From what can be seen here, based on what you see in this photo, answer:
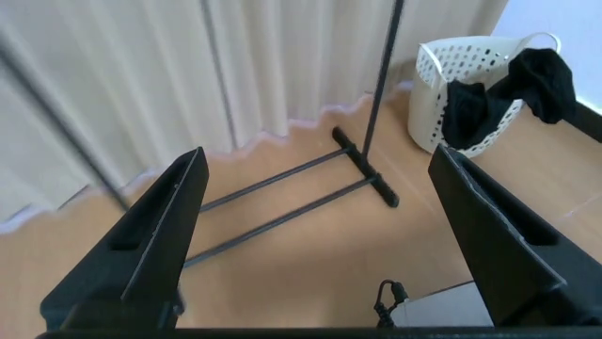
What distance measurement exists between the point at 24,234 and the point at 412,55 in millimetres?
1597

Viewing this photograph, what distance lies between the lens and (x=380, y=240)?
96.8 centimetres

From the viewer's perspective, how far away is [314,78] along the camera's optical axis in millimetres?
1113

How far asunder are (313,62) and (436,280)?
0.79 m

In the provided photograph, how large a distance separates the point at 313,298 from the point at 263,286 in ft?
0.48

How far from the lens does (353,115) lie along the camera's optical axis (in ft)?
4.43

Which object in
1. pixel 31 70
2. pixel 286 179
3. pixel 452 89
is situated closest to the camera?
pixel 31 70

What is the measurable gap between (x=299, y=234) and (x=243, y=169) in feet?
1.14

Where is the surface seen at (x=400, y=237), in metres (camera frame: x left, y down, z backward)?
(-0.326, 0.221, -0.974)

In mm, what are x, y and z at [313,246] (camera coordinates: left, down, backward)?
(-51, 244, -962)

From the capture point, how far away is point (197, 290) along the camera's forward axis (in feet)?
2.91

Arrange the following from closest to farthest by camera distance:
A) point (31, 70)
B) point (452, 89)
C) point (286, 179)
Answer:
point (31, 70) < point (452, 89) < point (286, 179)

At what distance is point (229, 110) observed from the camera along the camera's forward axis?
1029 millimetres

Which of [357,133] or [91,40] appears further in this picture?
[357,133]

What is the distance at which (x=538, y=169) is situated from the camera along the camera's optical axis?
1.13 metres

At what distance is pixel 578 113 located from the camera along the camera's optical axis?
4.089 feet

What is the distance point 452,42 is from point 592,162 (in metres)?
0.70

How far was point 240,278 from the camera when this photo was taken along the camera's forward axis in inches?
35.66

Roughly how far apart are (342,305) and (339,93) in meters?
0.83

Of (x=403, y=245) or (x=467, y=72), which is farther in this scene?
(x=467, y=72)

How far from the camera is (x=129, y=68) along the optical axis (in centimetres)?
79.6

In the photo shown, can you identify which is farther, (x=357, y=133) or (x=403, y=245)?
(x=357, y=133)

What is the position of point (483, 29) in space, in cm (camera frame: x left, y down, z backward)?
(-85.5, -63.2, -139.7)
